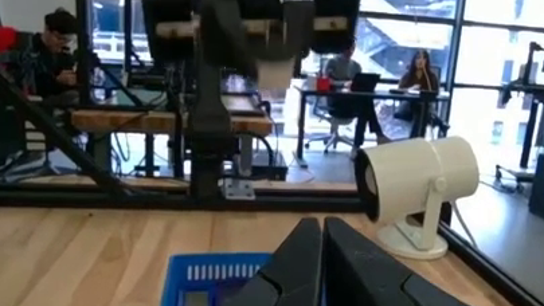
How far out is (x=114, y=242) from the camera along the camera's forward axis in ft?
1.99

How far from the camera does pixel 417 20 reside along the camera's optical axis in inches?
169.53

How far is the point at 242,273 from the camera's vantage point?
45.7 cm

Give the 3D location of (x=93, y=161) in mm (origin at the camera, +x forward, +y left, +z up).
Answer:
(720, 290, -15)

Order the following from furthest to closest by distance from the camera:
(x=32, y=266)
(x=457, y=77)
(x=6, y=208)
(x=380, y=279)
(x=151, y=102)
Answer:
(x=457, y=77), (x=151, y=102), (x=6, y=208), (x=32, y=266), (x=380, y=279)

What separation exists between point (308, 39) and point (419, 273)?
1.154 feet

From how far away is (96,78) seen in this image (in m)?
1.90

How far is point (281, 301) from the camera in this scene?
65mm

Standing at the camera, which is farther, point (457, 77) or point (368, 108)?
point (457, 77)

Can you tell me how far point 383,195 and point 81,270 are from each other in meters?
0.39

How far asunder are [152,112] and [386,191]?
4.335 feet

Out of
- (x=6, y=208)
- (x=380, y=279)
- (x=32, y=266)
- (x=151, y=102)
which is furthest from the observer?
(x=151, y=102)

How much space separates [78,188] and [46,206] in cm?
5.8

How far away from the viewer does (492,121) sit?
441.1 cm

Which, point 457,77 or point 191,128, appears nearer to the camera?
point 191,128

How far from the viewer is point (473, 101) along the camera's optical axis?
4.41 meters

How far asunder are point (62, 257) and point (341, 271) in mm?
558

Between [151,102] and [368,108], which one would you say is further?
[368,108]

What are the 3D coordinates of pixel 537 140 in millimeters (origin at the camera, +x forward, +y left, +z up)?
(3738, -2339, 113)

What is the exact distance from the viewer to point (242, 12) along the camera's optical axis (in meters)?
0.38

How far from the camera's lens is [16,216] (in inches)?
26.52

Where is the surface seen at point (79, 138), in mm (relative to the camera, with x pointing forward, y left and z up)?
(1736, 750, 54)

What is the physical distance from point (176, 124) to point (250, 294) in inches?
64.55
